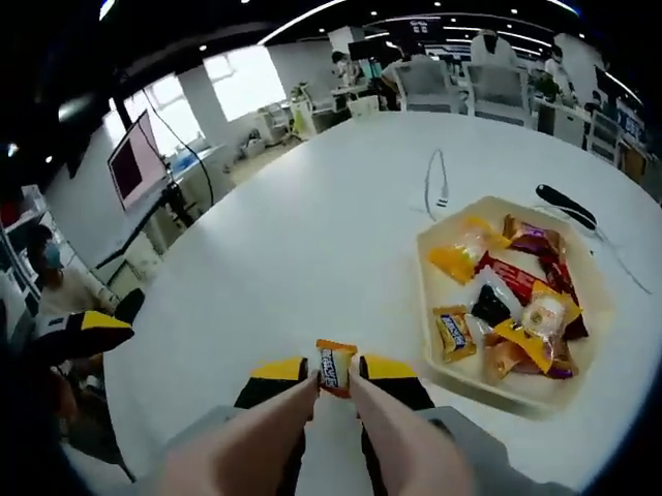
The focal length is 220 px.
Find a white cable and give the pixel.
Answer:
[444, 189]

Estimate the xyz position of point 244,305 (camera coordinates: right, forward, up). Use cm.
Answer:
(-10.1, 22.8, -5.6)

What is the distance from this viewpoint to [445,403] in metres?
0.112

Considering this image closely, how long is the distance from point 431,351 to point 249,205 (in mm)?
404

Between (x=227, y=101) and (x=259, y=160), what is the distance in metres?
1.823

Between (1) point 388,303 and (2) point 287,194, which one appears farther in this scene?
(2) point 287,194

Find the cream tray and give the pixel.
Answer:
(427, 300)

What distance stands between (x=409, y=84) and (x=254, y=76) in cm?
425.4

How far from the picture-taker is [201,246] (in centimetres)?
35.7

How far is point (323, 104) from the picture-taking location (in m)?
2.785

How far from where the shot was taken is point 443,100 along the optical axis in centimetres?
121.5

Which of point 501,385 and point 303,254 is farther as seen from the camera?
point 303,254

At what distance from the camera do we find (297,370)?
3.34 inches

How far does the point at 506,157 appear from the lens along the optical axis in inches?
11.79

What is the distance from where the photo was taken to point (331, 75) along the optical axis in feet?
14.991

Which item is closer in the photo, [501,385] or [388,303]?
[501,385]

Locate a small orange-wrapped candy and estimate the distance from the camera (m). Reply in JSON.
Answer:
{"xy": [333, 364], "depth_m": 0.118}

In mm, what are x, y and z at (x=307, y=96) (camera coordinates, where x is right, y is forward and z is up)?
(-415, 2703, 2451)

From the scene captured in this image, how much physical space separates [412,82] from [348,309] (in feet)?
5.993

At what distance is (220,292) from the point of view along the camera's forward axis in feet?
0.830
